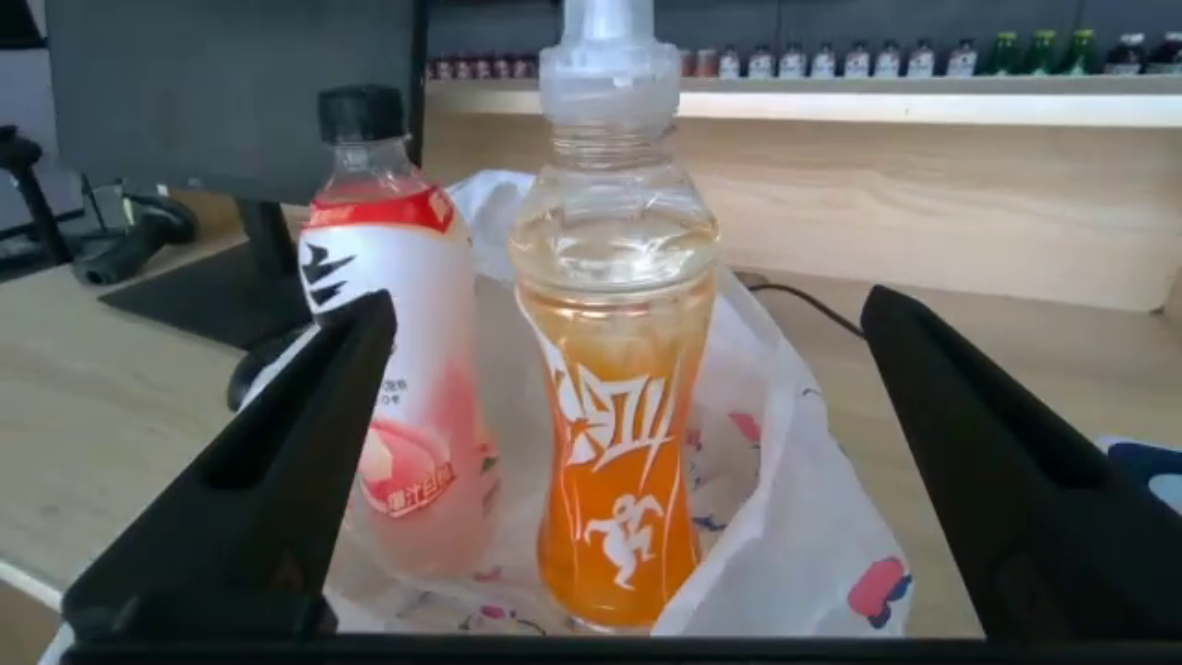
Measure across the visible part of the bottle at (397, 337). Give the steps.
Physical size ≈ 20.1 cm
Opposite edges: (356, 87), (437, 575)
Apparent size = sqrt((437 - 356)^2 + (575 - 87)^2) = 495 px
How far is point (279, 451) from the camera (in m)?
0.079
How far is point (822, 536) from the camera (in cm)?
21.0
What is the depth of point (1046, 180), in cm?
46.0
